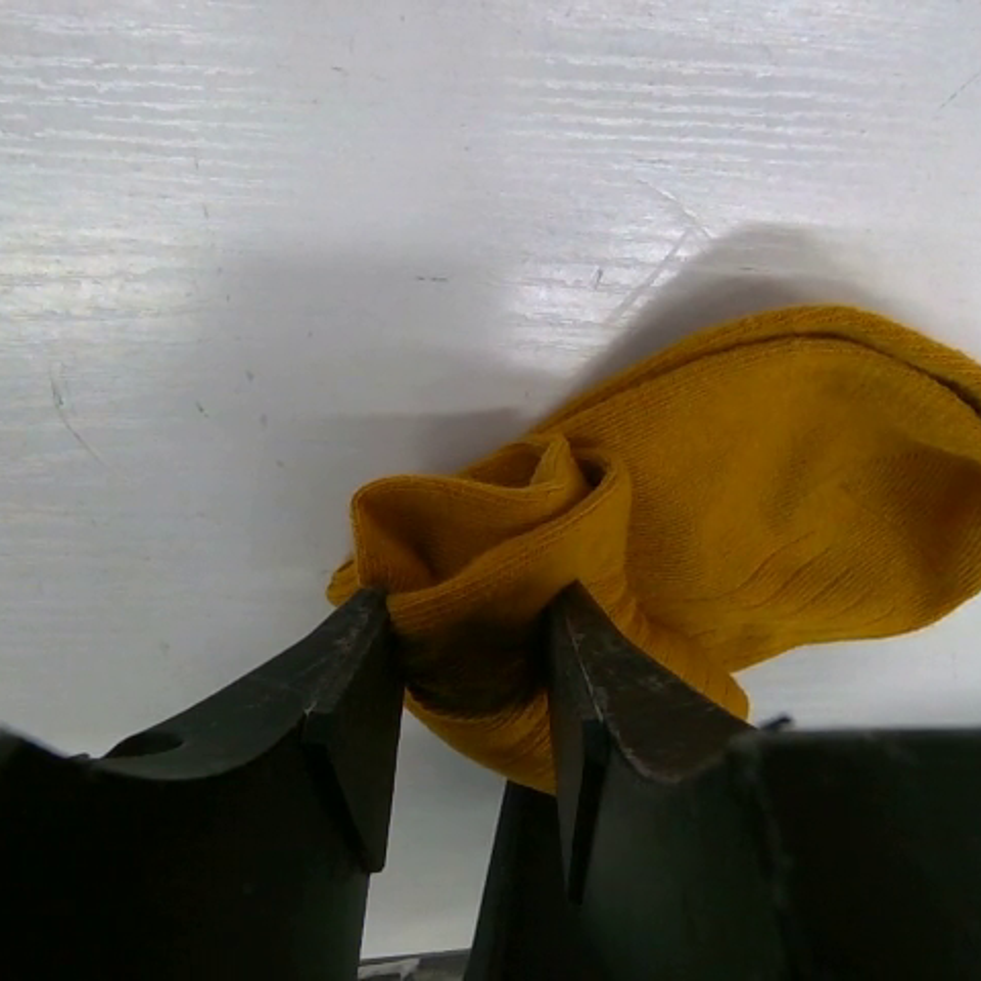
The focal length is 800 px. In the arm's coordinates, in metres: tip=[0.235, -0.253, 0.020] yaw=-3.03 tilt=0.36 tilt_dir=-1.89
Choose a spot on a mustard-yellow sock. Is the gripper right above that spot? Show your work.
Mustard-yellow sock: pixel (808, 475)
Spot straight below the gripper: (475, 589)
Offset right in the picture ~ 0.062 m
Offset up in the picture ~ 0.018 m
Picture right, in the arm's axes = (cos(yaw), sin(yaw)) = (cos(-3.03), sin(-3.03)) = (-0.994, -0.111)
Picture up, in the arm's axes = (-sin(yaw), cos(yaw)) = (0.111, -0.994)
Move = offset right * picture right + offset up * picture up = 0.062 * (-0.994, -0.111) + 0.018 * (0.111, -0.994) = (-0.060, -0.025) m
Goal = tip + move = (0.235, -0.253) + (-0.060, -0.025) = (0.175, -0.278) m
Distance to move = sqrt((-0.060)**2 + (-0.025)**2) = 0.065 m
Lined up (within 0.02 m)? 0.065 >= 0.02, so no
